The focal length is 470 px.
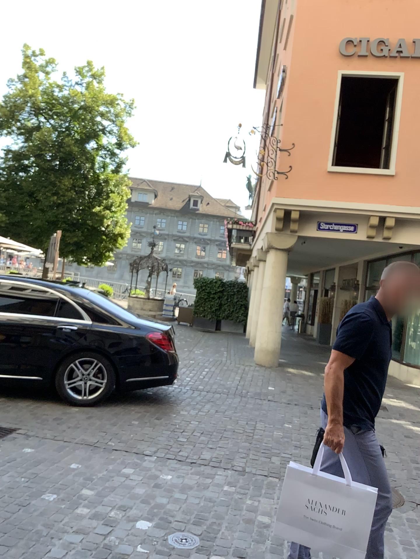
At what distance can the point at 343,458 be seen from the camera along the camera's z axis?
2.30 meters

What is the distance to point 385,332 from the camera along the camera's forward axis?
8.06ft

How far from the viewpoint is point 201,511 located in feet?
10.7

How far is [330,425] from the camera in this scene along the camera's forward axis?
228cm

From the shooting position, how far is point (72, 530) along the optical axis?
2.79 metres

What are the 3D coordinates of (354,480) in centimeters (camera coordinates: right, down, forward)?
(70, 99, 229)

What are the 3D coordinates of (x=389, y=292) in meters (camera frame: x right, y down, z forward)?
(0.91, 0.08, 2.39)

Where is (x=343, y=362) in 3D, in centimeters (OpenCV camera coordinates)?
(67, 43, 238)

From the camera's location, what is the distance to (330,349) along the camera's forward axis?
7.71ft

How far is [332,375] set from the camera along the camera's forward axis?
2.33 metres

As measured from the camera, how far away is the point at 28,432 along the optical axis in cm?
455

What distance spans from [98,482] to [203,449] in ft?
4.16

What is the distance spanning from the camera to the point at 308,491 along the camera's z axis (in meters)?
2.20

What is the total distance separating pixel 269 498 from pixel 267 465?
68cm
